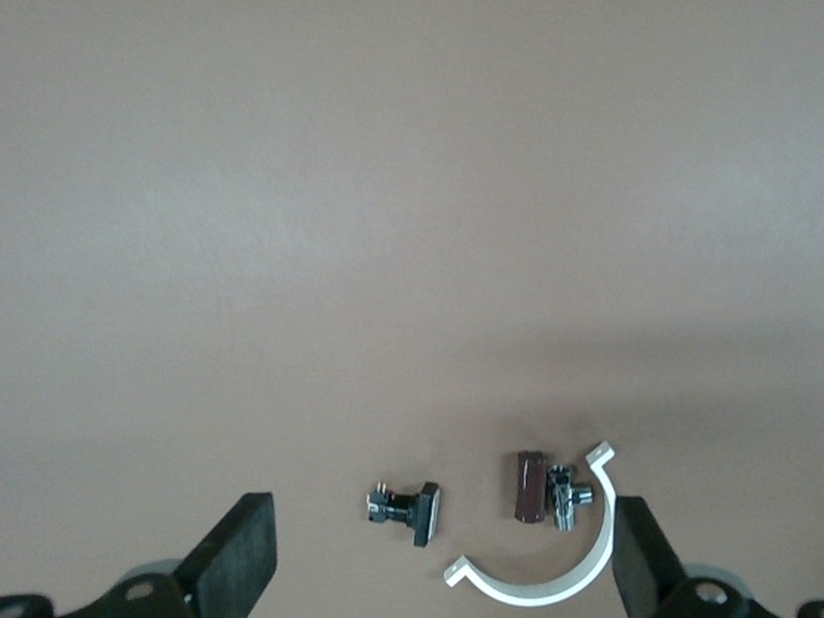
fingers to the white curved clamp how far
(A) 22.9 centimeters
(B) 44.0 centimeters
B
